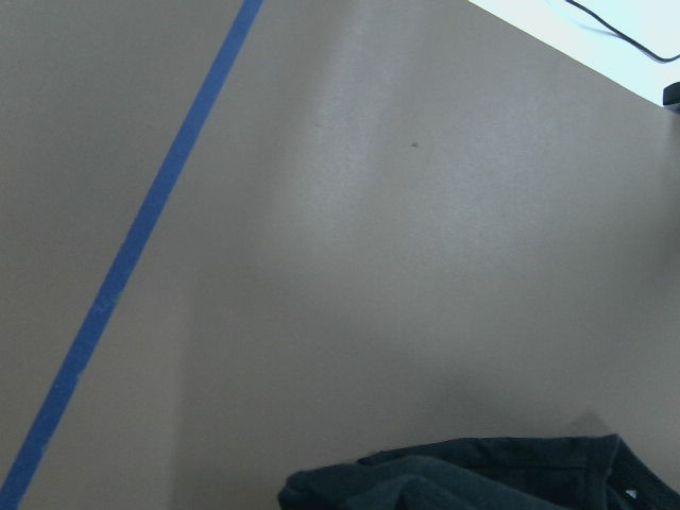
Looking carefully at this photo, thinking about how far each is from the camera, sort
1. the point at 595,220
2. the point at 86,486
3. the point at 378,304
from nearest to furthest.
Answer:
the point at 86,486 < the point at 378,304 < the point at 595,220

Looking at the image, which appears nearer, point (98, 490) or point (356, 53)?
point (98, 490)

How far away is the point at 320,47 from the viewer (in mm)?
297

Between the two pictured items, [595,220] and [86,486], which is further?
[595,220]

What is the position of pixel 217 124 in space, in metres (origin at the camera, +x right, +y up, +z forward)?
(-0.067, 0.073, 0.271)

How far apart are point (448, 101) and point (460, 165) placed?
0.043 metres

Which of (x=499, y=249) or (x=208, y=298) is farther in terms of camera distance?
(x=499, y=249)

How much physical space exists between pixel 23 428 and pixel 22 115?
0.151 metres

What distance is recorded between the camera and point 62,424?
22.4cm

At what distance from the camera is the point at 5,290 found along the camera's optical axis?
22.9 cm

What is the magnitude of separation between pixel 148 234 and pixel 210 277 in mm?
38

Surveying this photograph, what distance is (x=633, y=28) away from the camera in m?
0.522

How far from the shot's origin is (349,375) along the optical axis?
26.4 centimetres

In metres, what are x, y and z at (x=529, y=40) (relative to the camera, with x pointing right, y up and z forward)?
(0.131, 0.150, 0.341)

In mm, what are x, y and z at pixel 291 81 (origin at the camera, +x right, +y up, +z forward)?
(-28, 103, 287)

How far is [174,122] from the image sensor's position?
265 mm

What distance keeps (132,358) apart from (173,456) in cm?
5.0

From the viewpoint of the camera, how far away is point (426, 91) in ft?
1.021

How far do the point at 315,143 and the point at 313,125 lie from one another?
0.011 m

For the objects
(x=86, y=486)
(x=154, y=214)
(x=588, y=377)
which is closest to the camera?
(x=86, y=486)

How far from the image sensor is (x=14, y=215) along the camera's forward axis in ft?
0.773

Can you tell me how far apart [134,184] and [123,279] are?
5.0cm

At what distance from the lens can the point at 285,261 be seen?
26.6cm
